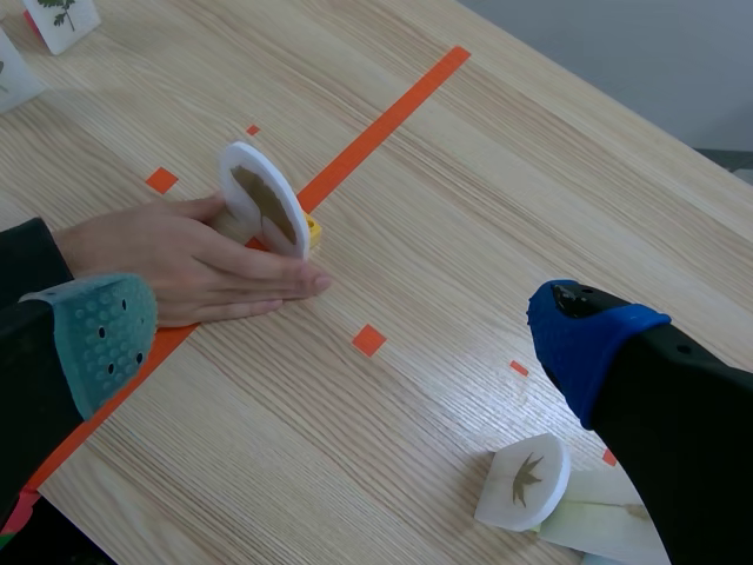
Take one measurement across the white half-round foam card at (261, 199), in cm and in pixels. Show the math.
True size ≈ 9.0 cm
Endpoints: (223, 151), (306, 257)
Size in the image = √((306 − 223)² + (257 − 151)²) = 135 px
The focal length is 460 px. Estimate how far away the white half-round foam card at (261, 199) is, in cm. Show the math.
Distance = focal length × true size ÷ size in the image = 460 × 9.0 ÷ 135 = 30.7 cm
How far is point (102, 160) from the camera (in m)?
0.376
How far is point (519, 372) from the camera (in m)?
0.365
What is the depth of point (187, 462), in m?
0.301
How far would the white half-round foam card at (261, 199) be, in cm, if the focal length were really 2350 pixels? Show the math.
Distance = focal length × true size ÷ size in the image = 2350 × 9.0 ÷ 135 = 156.7 cm
